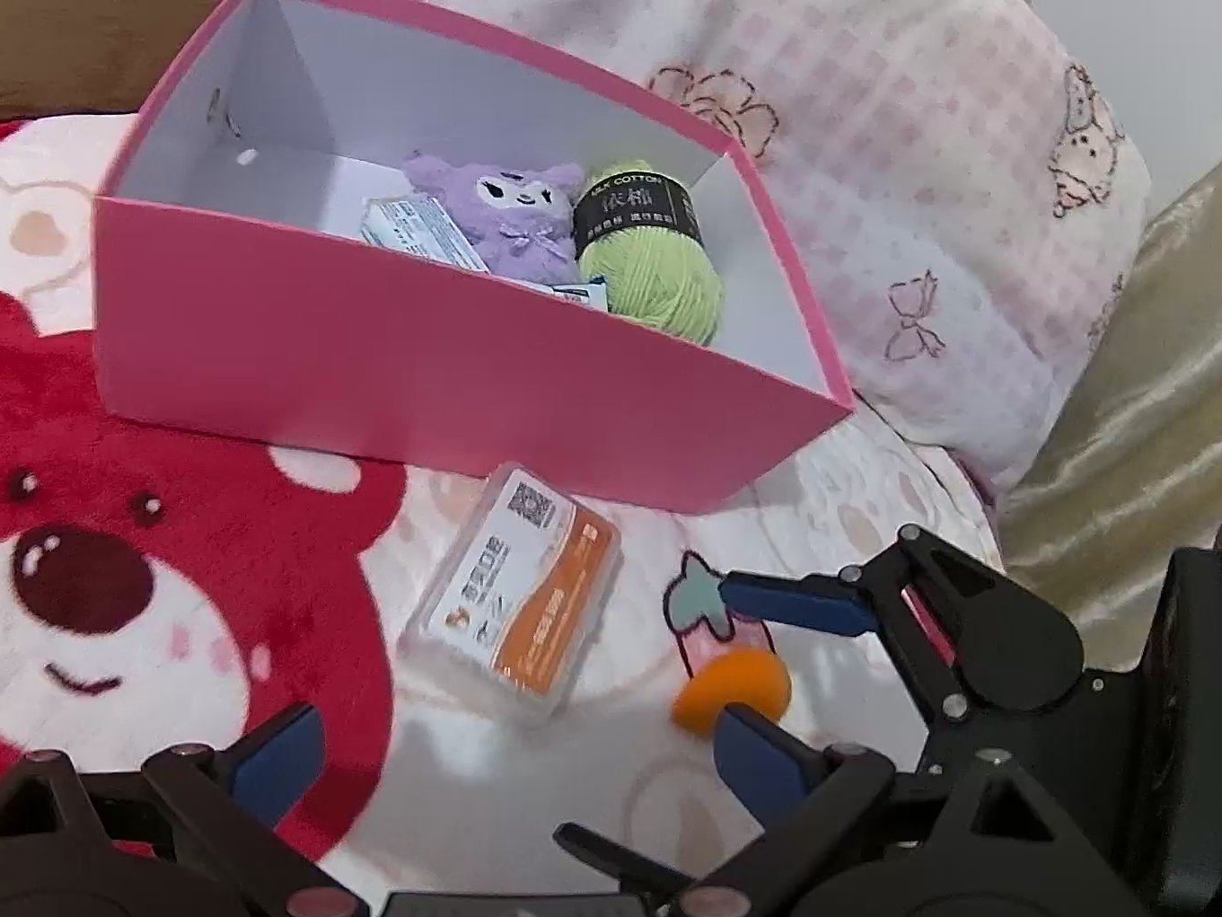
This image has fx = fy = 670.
Input: How far back from the lens is the orange-and-white label at x=509, y=610? I need it in inches. A rough figure will do.
Output: 9 in.
Input: Not the length, the width: how wide is the orange-and-white label at x=509, y=610? I need it in inches. A rough figure will do.
Output: 2 in.
Input: nearer the camera? the bear-print red-and-cream blanket at x=11, y=565 or the small purple plush toy at x=514, y=216
Output: The bear-print red-and-cream blanket.
